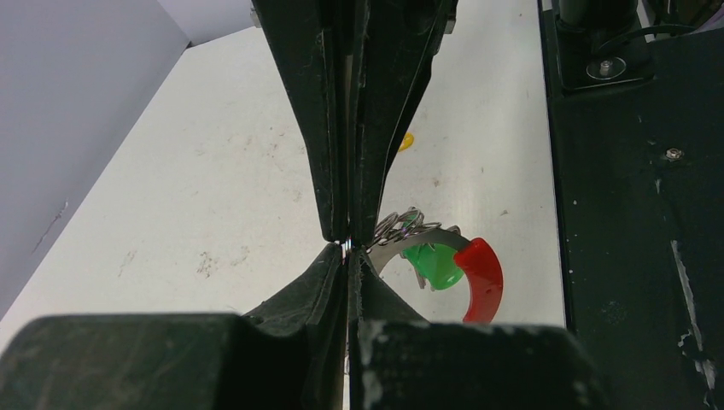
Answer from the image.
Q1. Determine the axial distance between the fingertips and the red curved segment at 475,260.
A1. 1.1 cm from the fingertips.

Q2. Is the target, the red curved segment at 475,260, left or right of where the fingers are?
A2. From what I can see, right.

